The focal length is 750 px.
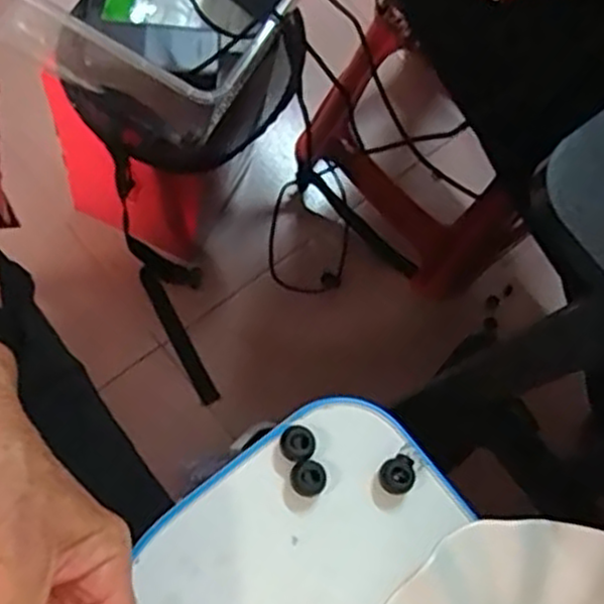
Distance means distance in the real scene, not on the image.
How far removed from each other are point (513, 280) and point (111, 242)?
598 mm

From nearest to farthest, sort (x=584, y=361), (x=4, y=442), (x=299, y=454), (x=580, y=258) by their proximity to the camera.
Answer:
(x=4, y=442), (x=580, y=258), (x=299, y=454), (x=584, y=361)

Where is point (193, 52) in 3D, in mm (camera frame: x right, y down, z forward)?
(-109, -248, 751)

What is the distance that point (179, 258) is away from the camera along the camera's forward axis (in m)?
1.064

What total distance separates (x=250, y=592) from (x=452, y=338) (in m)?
0.797

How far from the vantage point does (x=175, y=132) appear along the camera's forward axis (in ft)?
2.534

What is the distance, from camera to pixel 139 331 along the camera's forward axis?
3.463 ft

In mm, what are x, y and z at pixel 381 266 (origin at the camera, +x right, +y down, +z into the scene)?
(119, -53, 1150)

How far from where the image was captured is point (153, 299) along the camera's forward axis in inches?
42.23

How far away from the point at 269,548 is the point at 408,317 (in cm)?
79.8

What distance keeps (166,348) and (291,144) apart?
36.0cm

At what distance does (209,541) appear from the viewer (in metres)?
0.361

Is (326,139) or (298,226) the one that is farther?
(298,226)

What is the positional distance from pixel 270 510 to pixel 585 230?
7.70 inches

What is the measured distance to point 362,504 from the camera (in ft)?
1.251

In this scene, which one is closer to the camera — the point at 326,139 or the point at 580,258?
the point at 580,258

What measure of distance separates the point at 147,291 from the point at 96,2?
1.328ft

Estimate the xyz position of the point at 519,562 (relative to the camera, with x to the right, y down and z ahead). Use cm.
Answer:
(10.5, 12.6, 37.2)

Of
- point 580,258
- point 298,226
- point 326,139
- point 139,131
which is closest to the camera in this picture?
point 580,258

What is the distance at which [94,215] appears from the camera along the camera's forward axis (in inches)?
42.38

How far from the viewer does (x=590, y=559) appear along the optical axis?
1.231 feet

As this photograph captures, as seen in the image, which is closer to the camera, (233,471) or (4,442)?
(4,442)

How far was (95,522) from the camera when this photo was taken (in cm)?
29.5
